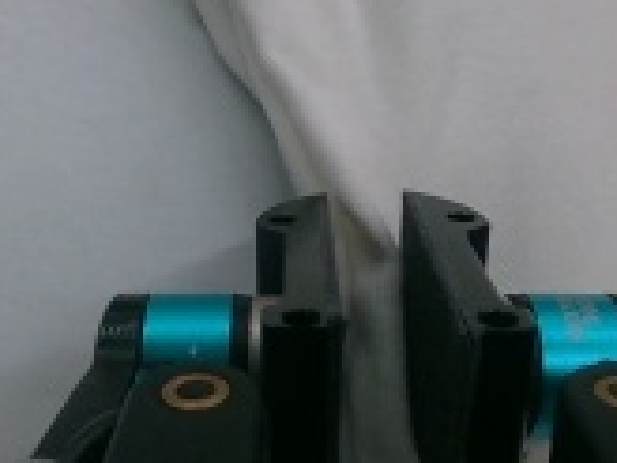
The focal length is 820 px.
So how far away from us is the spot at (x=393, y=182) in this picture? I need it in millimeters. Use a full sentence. As far as I can tell, the spot at (x=393, y=182) is 117 mm from the camera.
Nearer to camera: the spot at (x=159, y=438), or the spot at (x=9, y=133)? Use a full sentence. Of the spot at (x=159, y=438) and the spot at (x=9, y=133), nearest the camera position is the spot at (x=159, y=438).
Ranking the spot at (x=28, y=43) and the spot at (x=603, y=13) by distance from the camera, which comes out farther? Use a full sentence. When the spot at (x=28, y=43) and the spot at (x=603, y=13) are compared by camera distance, the farther is the spot at (x=603, y=13).
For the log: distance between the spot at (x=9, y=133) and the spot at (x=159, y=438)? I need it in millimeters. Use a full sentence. The segment joining the spot at (x=9, y=133) and the spot at (x=159, y=438) has a length of 70 mm.
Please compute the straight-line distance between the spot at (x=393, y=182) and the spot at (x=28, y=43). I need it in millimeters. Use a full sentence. Measured in 3D, the distance from the spot at (x=393, y=182) to the spot at (x=28, y=43) is 60 mm.
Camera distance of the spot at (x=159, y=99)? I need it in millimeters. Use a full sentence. Along the camera's viewing axis, the spot at (x=159, y=99) is 127 mm out.
